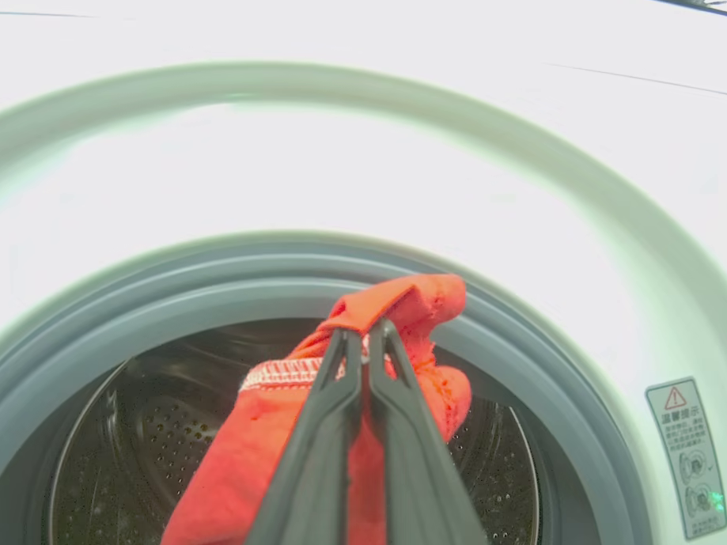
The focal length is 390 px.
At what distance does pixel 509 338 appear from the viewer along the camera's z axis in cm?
15.6

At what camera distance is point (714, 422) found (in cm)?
16.5

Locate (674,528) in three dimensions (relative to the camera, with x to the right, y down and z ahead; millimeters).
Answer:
(145, 119, 165)

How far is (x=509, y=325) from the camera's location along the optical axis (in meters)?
0.158

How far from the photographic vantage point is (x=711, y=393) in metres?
0.166

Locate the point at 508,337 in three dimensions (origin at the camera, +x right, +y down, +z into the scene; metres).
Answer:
(0.060, 0.027, 0.156)

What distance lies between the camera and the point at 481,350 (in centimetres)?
15.8

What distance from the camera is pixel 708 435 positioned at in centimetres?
16.5

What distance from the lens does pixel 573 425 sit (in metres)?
0.156

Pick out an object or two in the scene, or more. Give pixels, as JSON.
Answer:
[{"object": "washing machine", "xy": [332, 165]}, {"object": "red clothes", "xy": [237, 450]}]

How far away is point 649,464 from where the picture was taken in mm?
164
